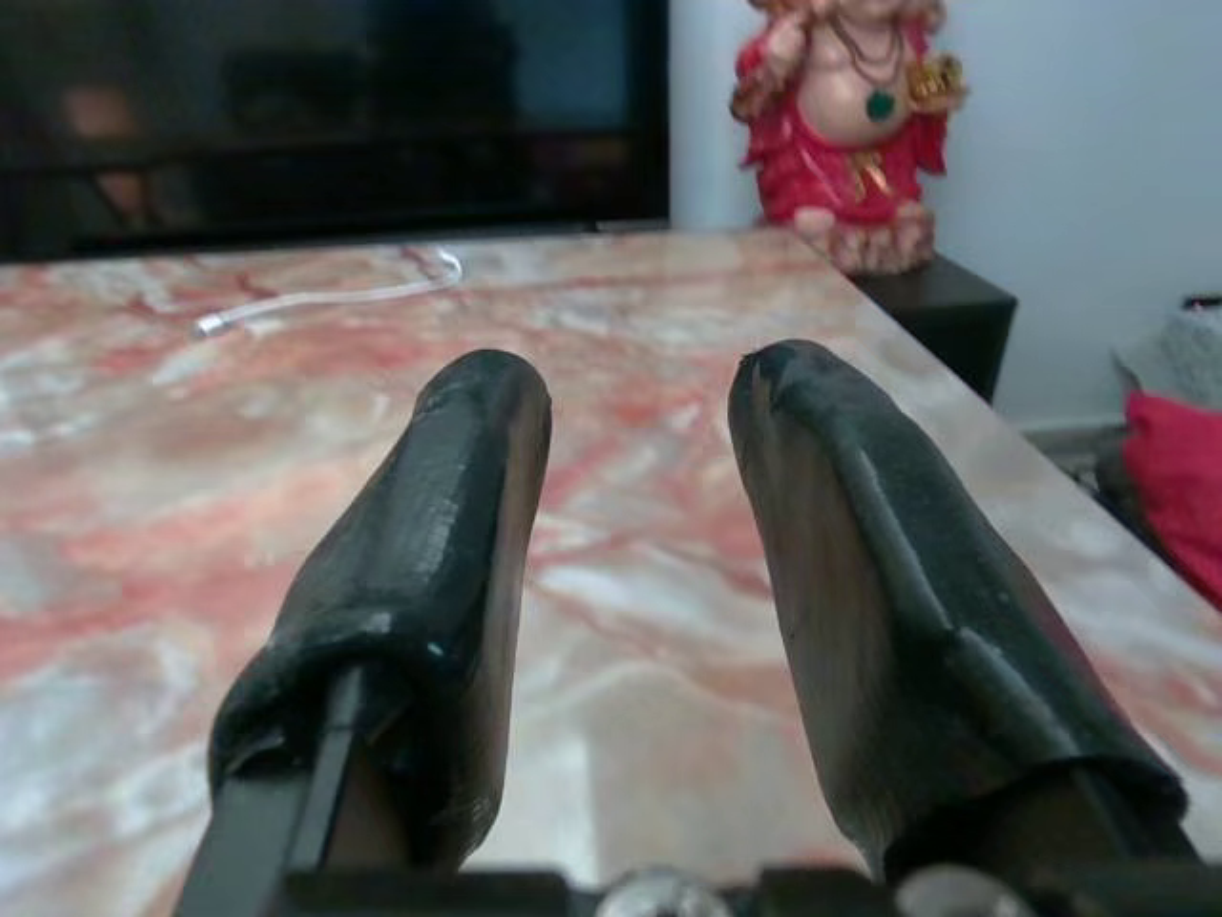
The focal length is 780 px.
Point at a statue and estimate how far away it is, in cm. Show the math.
Pixel: (846, 100)
Opposite edges: (751, 136), (944, 136)
Size in pixels = 944 - 751 = 193 px
True size ~ 23.6 cm
Distance from the camera = focal length * true size / size in pixels = 780 * 23.6 / 193 = 95.4 cm
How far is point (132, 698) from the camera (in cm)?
26.8
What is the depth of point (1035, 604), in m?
0.067
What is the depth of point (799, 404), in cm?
8.1
